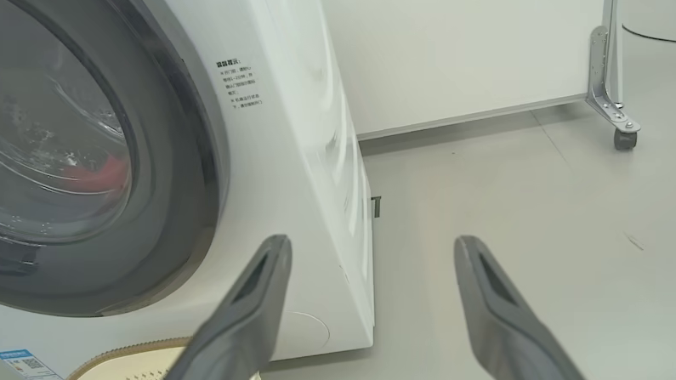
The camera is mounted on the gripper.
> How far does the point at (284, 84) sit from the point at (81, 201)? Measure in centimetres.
30.2
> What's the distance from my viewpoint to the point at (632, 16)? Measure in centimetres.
147.1
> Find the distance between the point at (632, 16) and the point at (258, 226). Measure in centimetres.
163.7
